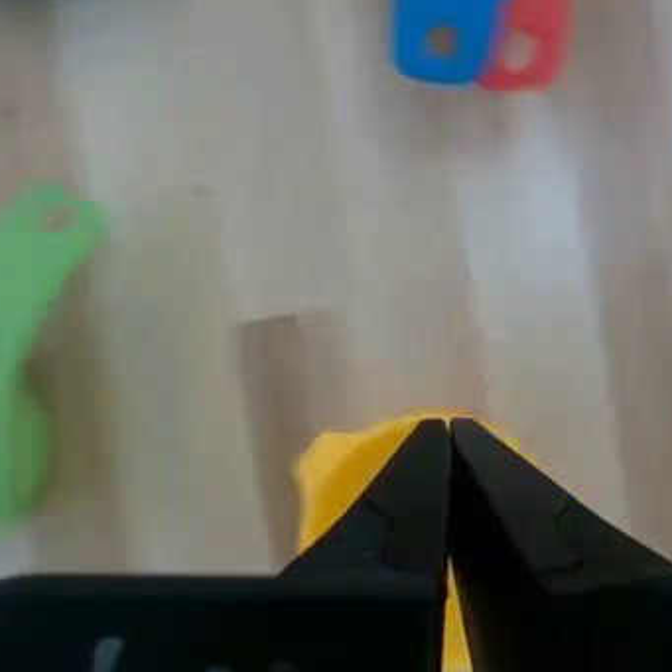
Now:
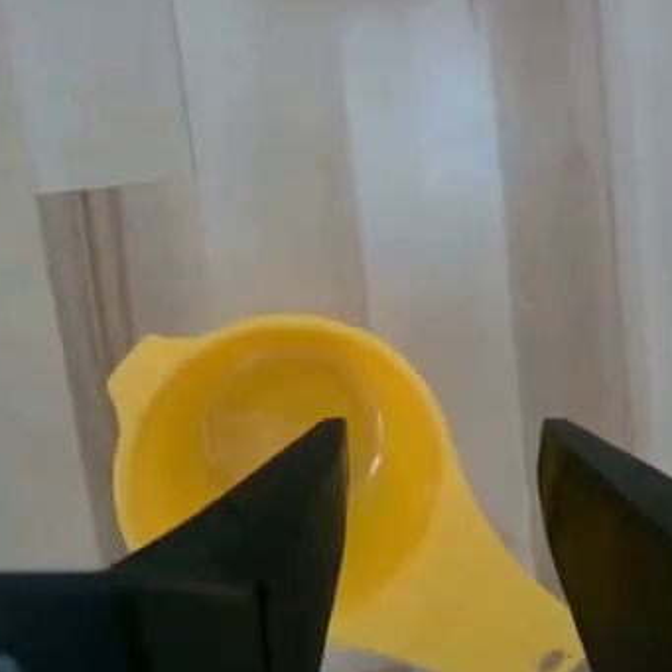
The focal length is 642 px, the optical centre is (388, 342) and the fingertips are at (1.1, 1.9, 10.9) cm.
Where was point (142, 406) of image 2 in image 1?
[321, 481]
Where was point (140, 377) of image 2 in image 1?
[321, 461]
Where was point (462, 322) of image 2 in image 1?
[567, 405]
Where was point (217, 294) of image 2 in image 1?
[366, 395]
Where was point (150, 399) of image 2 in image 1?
[327, 475]
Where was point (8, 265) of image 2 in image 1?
[217, 376]
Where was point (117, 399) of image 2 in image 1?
[305, 476]
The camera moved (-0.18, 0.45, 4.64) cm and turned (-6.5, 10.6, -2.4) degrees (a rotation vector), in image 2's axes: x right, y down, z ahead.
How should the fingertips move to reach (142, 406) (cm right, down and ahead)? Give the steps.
Match in image 1: (321, 481)
Lens distortion: small
Corrected for the turn = (321, 481) rotated by (6.5, -10.6, 2.4) degrees = (195, 404)
Parallax in x = 195 - 142 = 53 px
Pixels from centre = 195 - 388 = -193 px
Depth = (focal length * move right - pixels from centre * move ahead) / parallax = (642 * (-0.18) - (-193) * 4.64) / 53 = (-115.56 - (-895.52)) / 53 = 779.96 / 53 = 14.7 cm
Right of the camera = (x - centre x) * depth / focal length = (142 - 388) * 14.7 / 642 = -5.6 cm
Down from the camera = (y - centre y) * depth / focal length = (406 - 342) * 14.7 / 642 = 1.5 cm
Offset = (right, down, depth) - fingertips = (-5.6, 1.5, 14.7) - (1.1, 1.9, 10.9) = (-6.7, -0.4, 3.8) cm
Would closing now pinch that exact spot? no
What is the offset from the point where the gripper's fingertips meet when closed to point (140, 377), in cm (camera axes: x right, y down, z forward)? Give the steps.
Match in image 1: (321, 461)
Lens distortion: small
Corrected for the turn = (321, 461) rotated by (6.5, -10.6, 2.4) degrees = (195, 384)
Parallax in x = 195 - 140 = 55 px
Pixels from centre = 195 - 388 = -193 px
Depth = (focal length * move right - pixels from centre * move ahead) / parallax = (642 * (-0.18) - (-193) * 4.64) / 55 = (-115.56 - (-895.52)) / 55 = 779.96 / 55 = 14.2 cm
Right of the camera = (x - centre x) * depth / focal length = (140 - 388) * 14.2 / 642 = -5.5 cm
Down from the camera = (y - centre y) * depth / focal length = (377 - 342) * 14.2 / 642 = 0.8 cm
Offset = (right, down, depth) - fingertips = (-5.5, 0.8, 14.2) - (1.1, 1.9, 10.9) = (-6.6, -1.1, 3.3) cm
Would closing now pinch that exact spot? no
